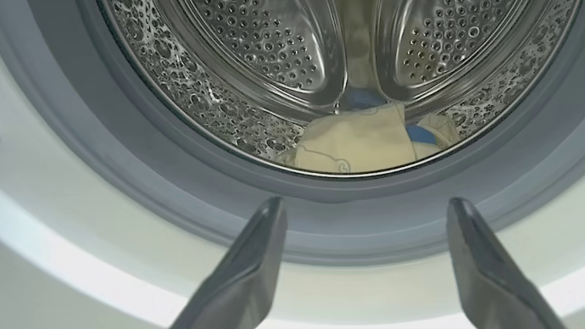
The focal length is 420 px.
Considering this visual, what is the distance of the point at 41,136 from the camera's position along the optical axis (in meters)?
0.250

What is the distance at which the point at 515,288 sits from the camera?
0.070 metres

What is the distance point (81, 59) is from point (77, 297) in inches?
6.45

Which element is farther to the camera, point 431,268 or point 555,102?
point 431,268

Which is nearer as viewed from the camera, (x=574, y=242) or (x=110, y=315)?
(x=574, y=242)

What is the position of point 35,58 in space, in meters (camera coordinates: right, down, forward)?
(-0.122, -0.051, 0.219)

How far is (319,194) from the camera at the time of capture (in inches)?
11.74

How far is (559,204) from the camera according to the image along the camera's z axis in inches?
8.78

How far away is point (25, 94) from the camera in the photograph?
235 mm

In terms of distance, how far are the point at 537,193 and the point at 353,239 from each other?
0.376ft

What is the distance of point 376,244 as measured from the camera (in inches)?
10.39

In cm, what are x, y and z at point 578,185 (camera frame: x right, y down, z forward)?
(16.0, 1.2, 21.3)

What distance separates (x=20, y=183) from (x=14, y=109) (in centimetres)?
5.3

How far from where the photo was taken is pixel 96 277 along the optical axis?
11.99 inches

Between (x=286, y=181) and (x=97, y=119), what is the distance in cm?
12.6

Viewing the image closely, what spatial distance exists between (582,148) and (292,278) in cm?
20.0

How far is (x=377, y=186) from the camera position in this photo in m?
0.288

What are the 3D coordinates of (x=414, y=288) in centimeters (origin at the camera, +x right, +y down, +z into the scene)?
(8.4, 8.7, 28.5)

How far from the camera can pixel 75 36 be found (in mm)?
233

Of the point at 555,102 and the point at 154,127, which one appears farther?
the point at 154,127

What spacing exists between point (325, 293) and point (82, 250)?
16.3 centimetres
